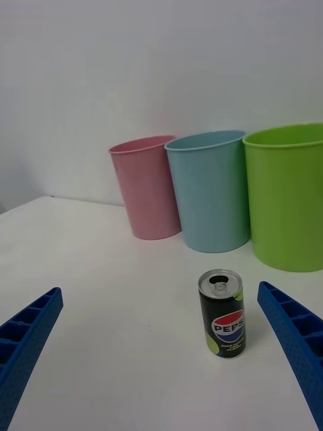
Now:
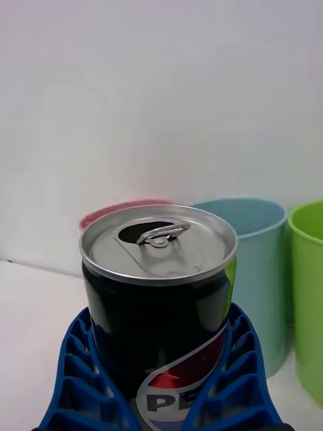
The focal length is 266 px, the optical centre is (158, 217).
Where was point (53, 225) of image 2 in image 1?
[87, 163]
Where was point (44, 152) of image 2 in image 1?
[78, 102]
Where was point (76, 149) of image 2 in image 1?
[104, 98]
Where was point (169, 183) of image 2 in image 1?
[173, 122]
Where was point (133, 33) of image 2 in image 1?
out of view
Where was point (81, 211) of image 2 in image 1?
[108, 149]
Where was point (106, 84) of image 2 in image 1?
[126, 44]
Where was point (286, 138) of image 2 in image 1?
[253, 83]
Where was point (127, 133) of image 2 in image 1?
[142, 83]
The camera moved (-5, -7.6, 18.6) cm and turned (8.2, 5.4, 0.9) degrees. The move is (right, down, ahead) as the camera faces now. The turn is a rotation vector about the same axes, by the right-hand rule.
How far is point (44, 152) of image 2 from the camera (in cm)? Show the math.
Same point in image 1: (78, 102)
Lens distortion: small
Corrected for the turn = (78, 102) rotated by (-8.2, -5.4, -0.9) degrees = (53, 143)
Parallax in x = 53 − 44 = 9 px, too small to triangulate
Depth ≈ 63.0 cm
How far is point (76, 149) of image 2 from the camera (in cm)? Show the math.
Same point in image 1: (104, 98)
Lens distortion: small
Corrected for the turn = (104, 98) rotated by (-8.2, -5.4, -0.9) degrees = (79, 140)
Parallax in y = 140 − 149 = -9 px, too small to triangulate
Depth ≈ 57.4 cm
